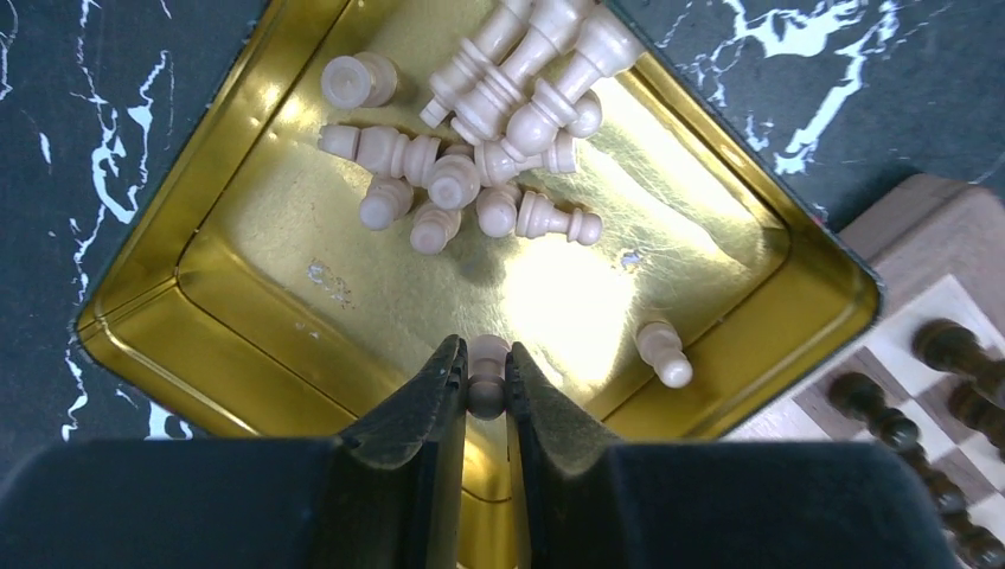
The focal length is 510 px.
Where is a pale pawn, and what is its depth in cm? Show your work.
Position in the image: (658, 340)
Opposite edges: (648, 363), (682, 346)
Size in pixels = √((682 - 648)² + (363 - 346)²) = 38 px
Real size ≈ 1.3 cm
Distance = focal length · real size / size in pixels = 510 · 1.3 / 38 = 17.4 cm
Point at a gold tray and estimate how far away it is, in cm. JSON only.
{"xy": [270, 313], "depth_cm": 19.8}
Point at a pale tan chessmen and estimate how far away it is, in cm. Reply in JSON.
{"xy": [542, 219], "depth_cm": 16.6}
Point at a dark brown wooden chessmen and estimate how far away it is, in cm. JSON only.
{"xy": [947, 349], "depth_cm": 16.1}
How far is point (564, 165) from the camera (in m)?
0.156
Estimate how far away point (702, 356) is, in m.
0.187
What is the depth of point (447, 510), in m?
0.084
